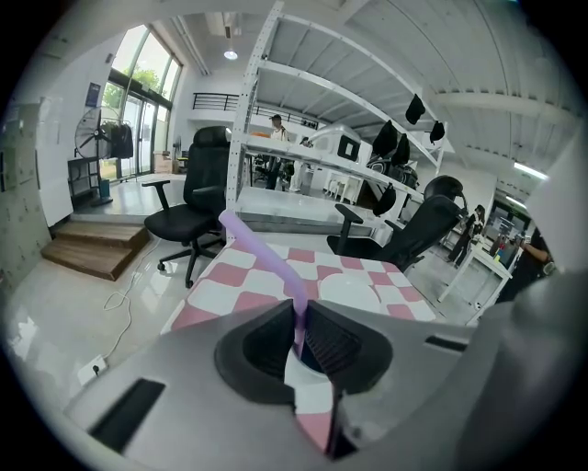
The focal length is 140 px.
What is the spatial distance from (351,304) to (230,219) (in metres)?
0.310

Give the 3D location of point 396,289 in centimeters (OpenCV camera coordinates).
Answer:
(30.6, 17.2, 35.2)

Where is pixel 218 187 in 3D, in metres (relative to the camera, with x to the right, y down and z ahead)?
(-0.484, -0.286, 0.770)

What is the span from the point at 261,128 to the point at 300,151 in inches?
217.67

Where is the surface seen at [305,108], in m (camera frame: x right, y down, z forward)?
(0.077, -1.045, 0.921)

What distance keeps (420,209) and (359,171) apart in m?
0.520

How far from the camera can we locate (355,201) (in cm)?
414.0

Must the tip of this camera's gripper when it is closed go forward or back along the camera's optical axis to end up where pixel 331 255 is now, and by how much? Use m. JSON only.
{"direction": "forward", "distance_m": 0.354}

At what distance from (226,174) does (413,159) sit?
2039mm

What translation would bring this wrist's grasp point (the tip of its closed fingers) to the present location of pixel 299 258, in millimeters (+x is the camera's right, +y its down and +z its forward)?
(3, 22, 305)

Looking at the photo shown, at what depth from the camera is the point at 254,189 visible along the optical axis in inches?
44.47

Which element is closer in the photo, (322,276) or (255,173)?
(322,276)

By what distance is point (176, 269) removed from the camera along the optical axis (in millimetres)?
911

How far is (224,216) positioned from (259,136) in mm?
703

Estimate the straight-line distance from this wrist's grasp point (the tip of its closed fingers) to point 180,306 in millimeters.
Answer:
241

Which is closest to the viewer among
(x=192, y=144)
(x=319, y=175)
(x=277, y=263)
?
(x=277, y=263)

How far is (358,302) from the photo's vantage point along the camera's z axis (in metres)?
0.287

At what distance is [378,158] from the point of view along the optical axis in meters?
1.121

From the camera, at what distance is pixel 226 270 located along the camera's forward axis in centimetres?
30.2

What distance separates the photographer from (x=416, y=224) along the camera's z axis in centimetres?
47.0

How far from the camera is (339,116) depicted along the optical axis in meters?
0.940

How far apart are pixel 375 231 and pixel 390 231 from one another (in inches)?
10.35

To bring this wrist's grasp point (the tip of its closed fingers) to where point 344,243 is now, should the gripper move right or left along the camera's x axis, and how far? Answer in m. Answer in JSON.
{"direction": "right", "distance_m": 0.289}

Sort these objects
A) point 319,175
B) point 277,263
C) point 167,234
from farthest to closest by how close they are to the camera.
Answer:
point 319,175
point 167,234
point 277,263

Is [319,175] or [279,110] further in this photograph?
[319,175]

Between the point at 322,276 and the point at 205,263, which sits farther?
the point at 205,263

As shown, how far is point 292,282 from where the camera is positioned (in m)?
0.086
